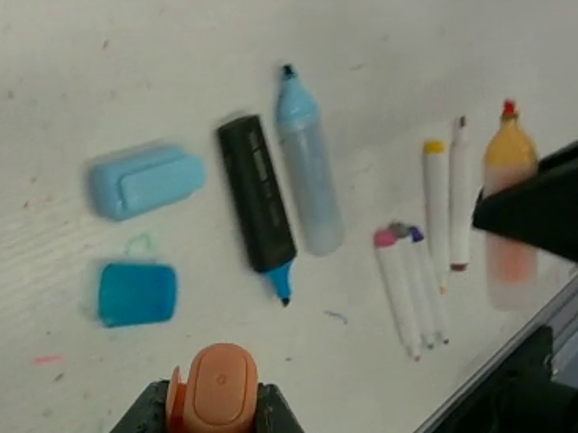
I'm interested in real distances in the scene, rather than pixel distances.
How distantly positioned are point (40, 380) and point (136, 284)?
5.5cm

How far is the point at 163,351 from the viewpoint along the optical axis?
0.280 meters

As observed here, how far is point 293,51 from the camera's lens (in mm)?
321

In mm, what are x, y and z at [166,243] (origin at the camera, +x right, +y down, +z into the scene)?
(-56, 12, 276)

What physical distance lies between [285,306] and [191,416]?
21.3 centimetres

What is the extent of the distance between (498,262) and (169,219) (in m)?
0.159

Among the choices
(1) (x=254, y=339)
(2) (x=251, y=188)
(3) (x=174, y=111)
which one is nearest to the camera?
(3) (x=174, y=111)

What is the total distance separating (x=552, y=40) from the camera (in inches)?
21.45

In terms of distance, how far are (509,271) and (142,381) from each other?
0.183 meters

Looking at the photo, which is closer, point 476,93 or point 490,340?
point 476,93

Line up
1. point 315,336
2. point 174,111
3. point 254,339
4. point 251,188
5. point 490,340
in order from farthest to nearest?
point 490,340 > point 315,336 > point 254,339 > point 251,188 > point 174,111

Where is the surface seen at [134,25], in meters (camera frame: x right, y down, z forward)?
(-0.062, -0.076, 0.253)

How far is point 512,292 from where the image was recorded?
1.003 feet

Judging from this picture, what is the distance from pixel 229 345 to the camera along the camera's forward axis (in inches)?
4.93

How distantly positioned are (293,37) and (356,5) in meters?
0.054

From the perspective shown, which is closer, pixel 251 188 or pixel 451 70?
pixel 251 188

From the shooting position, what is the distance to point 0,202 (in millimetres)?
219

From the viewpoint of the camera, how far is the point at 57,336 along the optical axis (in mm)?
240

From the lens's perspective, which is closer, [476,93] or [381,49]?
[381,49]

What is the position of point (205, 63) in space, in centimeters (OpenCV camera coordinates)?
(-3.8, -6.8, 28.2)

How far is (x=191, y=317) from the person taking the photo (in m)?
0.290

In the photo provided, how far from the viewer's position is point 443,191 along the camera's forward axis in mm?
446

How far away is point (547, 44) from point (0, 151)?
46.7 centimetres
